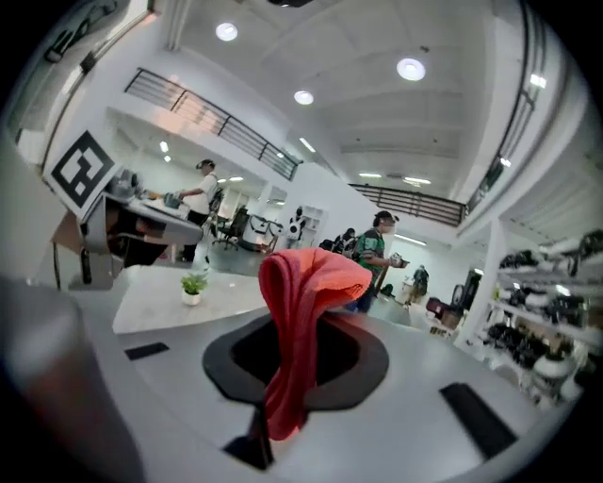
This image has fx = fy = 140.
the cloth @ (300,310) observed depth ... 74 millimeters.
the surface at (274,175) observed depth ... 4665 millimeters.
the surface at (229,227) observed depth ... 3604 millimeters.
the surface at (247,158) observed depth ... 3806 millimeters.
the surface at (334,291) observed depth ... 84 millimeters.
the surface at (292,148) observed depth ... 5734 millimeters.
